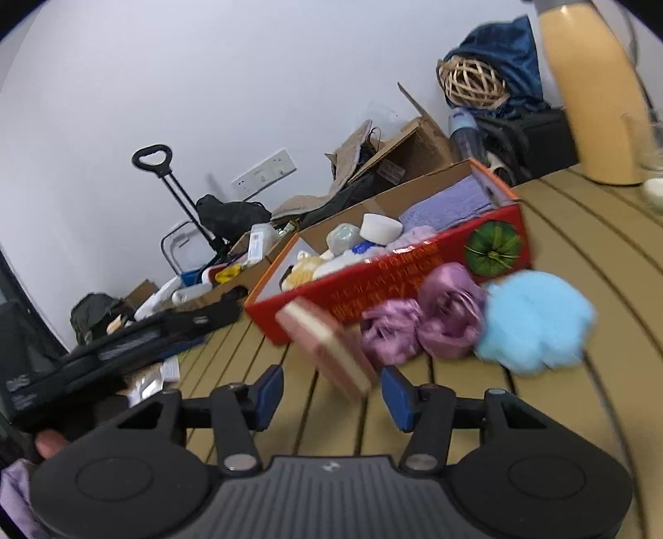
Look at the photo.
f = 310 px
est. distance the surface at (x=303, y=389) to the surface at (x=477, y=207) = 31.6 centimetres.
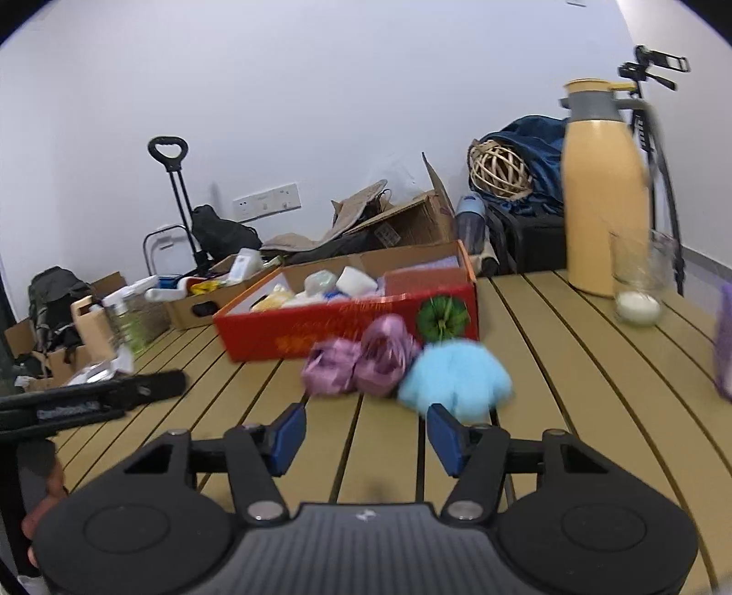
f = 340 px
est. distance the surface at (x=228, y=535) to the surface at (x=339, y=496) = 18.9 centimetres.
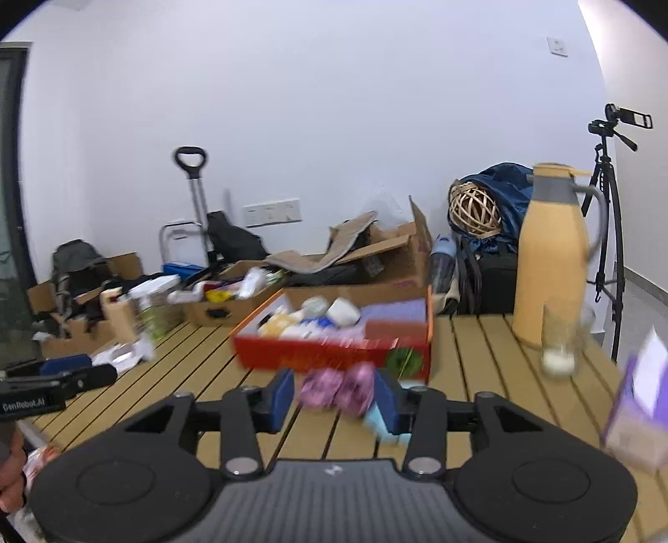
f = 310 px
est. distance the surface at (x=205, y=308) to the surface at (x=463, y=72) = 120.2 centimetres.
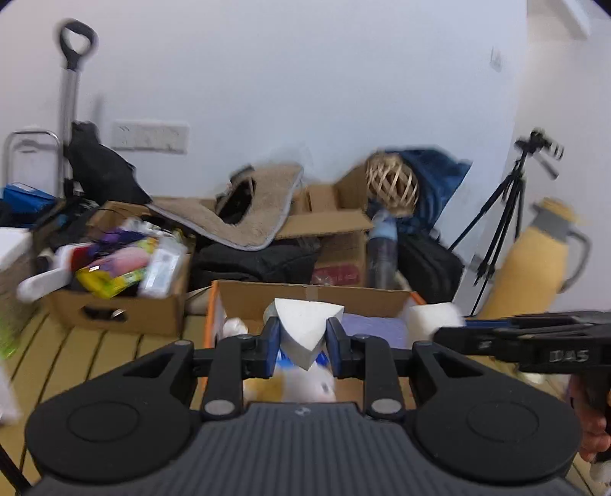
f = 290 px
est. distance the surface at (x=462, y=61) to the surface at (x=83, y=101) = 142.2 centimetres.
